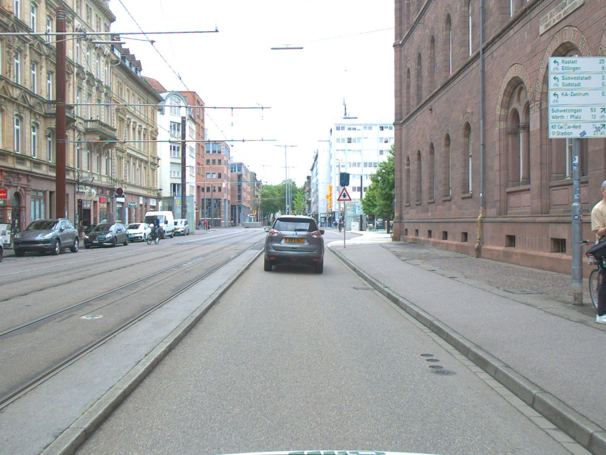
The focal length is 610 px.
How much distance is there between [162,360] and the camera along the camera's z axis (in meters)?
6.25

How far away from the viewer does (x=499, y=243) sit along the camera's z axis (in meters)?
20.5

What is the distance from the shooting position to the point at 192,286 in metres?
12.5

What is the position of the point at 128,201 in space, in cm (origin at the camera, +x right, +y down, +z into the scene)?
(-1723, -245, 6039)

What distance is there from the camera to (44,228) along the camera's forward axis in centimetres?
2901

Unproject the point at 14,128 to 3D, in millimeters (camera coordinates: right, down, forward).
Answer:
(-16816, -5487, 35671)

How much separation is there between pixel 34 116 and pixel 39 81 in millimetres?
2583

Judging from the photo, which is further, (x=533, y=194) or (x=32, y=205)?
(x=32, y=205)

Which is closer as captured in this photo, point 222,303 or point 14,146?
point 222,303

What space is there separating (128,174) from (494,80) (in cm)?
4753

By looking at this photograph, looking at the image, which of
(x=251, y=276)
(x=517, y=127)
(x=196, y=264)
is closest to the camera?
(x=251, y=276)

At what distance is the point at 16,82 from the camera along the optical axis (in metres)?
35.7

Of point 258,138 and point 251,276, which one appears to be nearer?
point 251,276

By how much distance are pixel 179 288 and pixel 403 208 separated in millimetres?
27866

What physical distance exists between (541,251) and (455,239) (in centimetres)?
899

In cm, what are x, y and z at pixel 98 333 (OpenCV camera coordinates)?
(-247, 122, 742)

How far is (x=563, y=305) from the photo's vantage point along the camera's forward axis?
31.4ft

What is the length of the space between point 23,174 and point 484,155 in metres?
27.5

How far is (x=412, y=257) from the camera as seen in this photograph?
21.7m

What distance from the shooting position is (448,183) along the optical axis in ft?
93.0

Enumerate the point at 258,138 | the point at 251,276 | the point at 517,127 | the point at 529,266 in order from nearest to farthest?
the point at 251,276 < the point at 529,266 < the point at 517,127 < the point at 258,138

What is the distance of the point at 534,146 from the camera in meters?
17.8

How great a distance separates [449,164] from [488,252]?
310 inches
